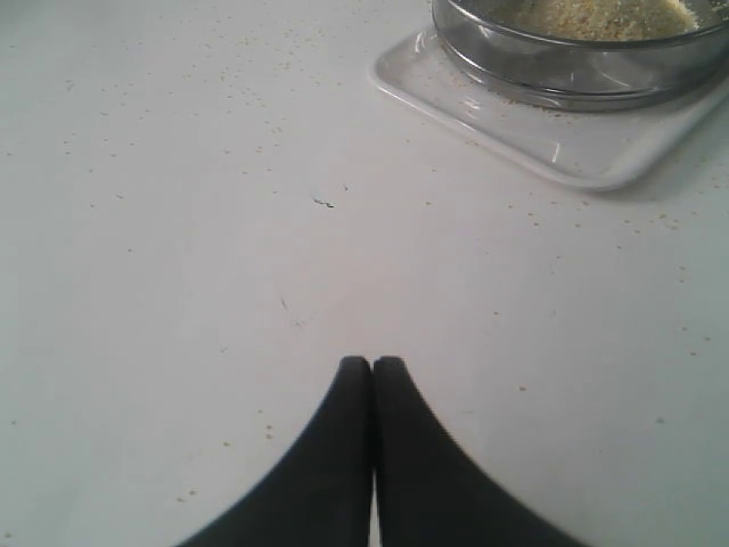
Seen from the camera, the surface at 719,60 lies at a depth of 33.0 centimeters.
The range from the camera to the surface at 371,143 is 34.4 centimeters.
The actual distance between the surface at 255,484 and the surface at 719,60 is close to 33.8 centimeters.
